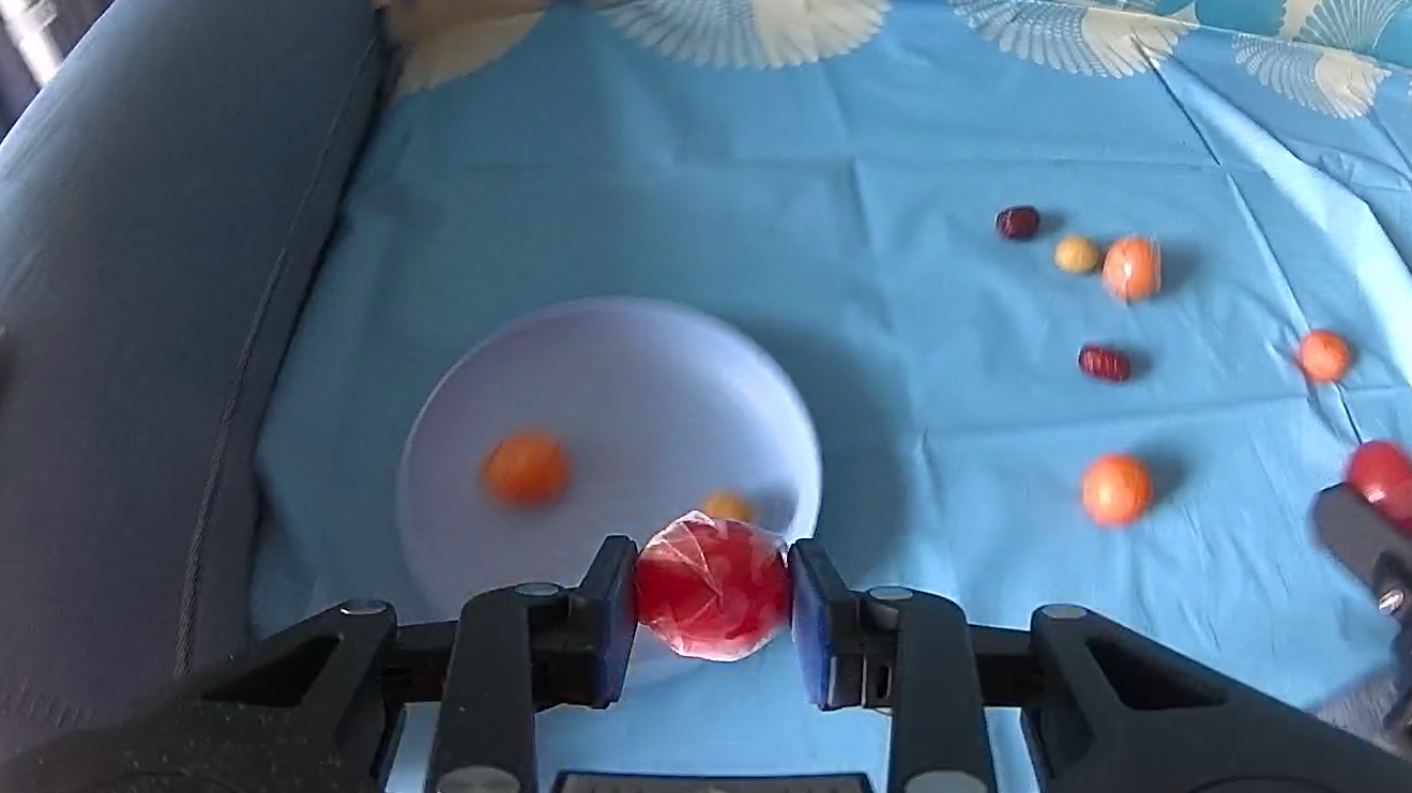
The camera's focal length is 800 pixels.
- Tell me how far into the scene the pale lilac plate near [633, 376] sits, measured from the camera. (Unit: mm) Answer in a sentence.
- In camera coordinates, the pale lilac plate near [633, 376] has a depth of 410 millimeters.
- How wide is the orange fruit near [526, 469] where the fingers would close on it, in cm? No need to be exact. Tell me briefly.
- In reality, the orange fruit near [526, 469] is 4 centimeters wide.
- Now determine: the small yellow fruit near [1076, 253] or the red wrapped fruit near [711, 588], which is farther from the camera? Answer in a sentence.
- Given the small yellow fruit near [1076, 253] and the red wrapped fruit near [711, 588], the farther one from the lens is the small yellow fruit.
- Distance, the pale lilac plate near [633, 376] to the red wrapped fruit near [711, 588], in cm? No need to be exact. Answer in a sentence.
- distance from the pale lilac plate near [633, 376] to the red wrapped fruit near [711, 588] is roughly 28 centimeters
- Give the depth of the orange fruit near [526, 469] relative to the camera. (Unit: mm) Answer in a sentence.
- Measured from the camera, the orange fruit near [526, 469] is 357 millimeters away.
